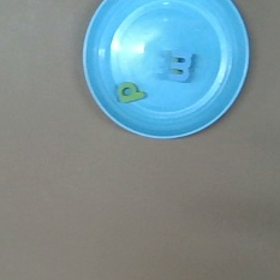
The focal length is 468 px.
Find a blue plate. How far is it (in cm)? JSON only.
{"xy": [211, 8], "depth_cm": 56.2}
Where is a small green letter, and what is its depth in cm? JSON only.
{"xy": [131, 91], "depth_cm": 59.4}
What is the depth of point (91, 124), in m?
0.616
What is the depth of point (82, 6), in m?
0.590
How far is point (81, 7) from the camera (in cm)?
59.0
